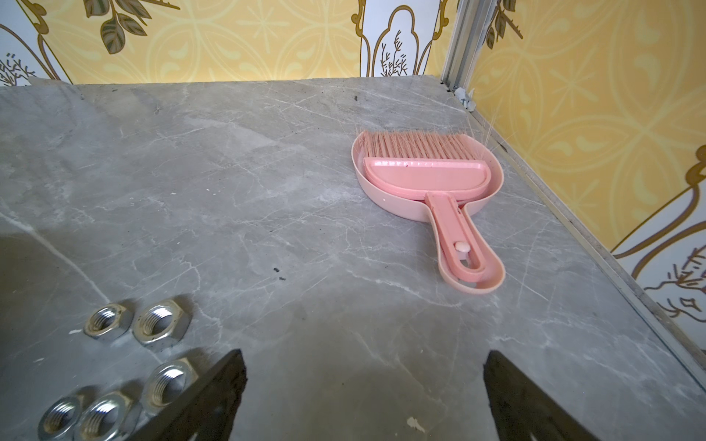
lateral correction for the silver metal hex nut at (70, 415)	Left
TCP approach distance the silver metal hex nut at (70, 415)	7 mm
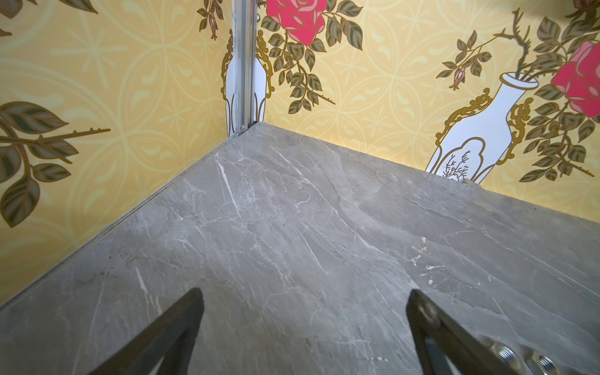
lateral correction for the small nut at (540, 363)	Right
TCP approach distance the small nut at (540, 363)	41 mm
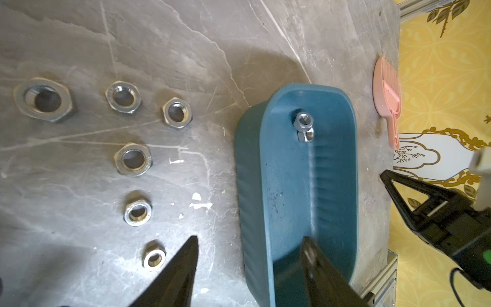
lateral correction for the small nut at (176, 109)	Left
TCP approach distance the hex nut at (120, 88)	73 mm
